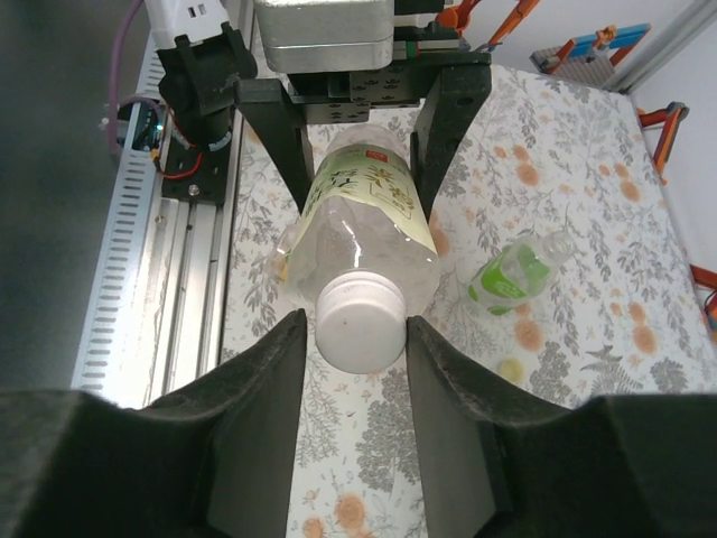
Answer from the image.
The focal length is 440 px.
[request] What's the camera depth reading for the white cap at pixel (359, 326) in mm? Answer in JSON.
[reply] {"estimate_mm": 143}
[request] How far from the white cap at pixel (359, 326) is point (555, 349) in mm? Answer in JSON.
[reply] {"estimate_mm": 511}
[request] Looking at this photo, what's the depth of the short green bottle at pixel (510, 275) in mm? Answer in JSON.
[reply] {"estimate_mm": 476}
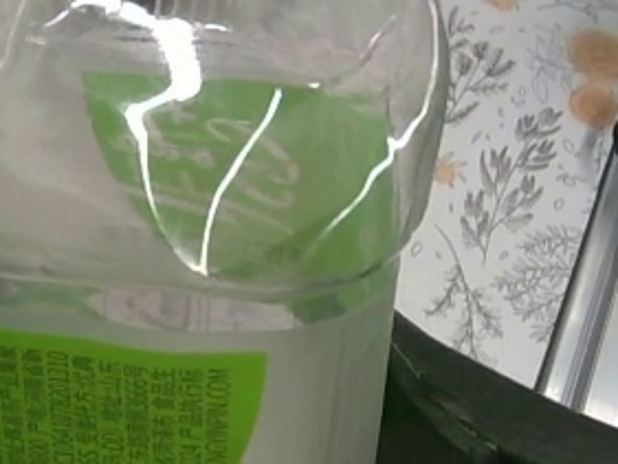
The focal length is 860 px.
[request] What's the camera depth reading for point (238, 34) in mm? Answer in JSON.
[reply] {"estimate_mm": 73}
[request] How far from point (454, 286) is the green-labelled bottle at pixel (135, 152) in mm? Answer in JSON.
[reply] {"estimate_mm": 404}
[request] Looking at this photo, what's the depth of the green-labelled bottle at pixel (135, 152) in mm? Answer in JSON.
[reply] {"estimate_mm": 69}
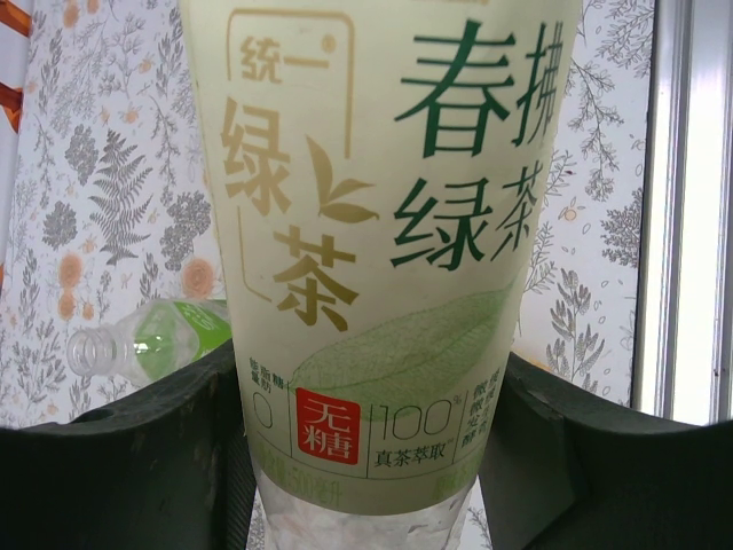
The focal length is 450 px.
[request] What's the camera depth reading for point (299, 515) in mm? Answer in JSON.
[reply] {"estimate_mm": 97}
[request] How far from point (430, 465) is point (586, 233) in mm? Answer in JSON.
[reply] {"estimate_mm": 280}
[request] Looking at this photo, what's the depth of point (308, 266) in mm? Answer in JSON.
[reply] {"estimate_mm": 64}
